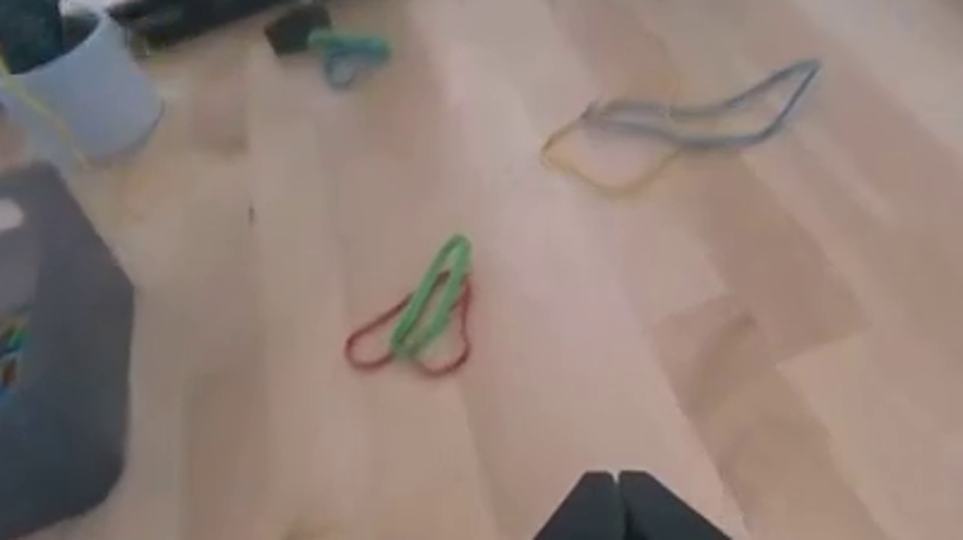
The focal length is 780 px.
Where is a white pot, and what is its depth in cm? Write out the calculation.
Pixel: (94, 92)
Opposite edges: (19, 123), (133, 60)
Size in the image = √((133 − 19)² + (123 − 60)²) = 130 px
Real size ≈ 9.1 cm
Distance = focal length × real size ÷ size in the image = 780 × 9.1 ÷ 130 = 54.6 cm
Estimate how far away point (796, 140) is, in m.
0.43
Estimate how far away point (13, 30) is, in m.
0.51
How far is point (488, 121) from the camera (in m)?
0.50
